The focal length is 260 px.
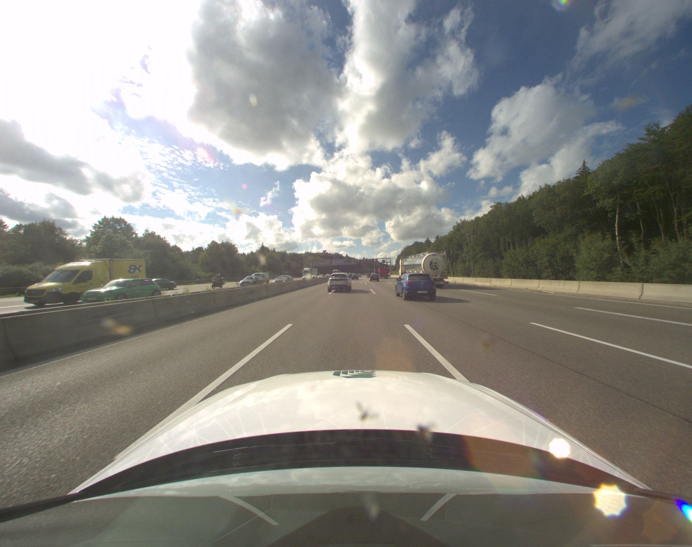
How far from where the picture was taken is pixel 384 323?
783 cm

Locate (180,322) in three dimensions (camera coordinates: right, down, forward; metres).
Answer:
(-5.58, 1.63, 8.49)

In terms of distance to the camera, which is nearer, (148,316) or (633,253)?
(148,316)

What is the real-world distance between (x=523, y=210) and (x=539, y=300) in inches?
1911

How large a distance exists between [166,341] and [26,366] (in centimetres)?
203

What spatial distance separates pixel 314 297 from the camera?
16759 millimetres

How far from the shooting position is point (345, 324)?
25.2 feet

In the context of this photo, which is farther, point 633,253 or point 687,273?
point 633,253

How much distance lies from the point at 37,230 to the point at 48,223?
7.02 ft

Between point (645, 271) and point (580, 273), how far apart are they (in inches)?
301

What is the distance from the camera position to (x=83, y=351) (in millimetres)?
5321

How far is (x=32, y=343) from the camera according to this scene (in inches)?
202

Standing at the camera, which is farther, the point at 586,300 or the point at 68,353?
the point at 586,300

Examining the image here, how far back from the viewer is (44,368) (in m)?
4.41

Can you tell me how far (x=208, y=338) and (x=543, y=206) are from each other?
60.1 meters

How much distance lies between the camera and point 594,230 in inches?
1638

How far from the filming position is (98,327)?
21.3ft

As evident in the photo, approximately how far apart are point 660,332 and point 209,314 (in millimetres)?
13521

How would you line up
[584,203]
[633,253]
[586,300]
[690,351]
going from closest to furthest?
[690,351] → [586,300] → [633,253] → [584,203]

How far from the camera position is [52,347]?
5362mm

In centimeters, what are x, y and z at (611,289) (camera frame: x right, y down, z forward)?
(1429, 96, 1419)

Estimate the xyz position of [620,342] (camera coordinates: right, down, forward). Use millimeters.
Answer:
(5558, 1435, 5336)

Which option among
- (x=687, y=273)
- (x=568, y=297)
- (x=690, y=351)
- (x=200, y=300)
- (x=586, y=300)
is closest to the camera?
(x=690, y=351)
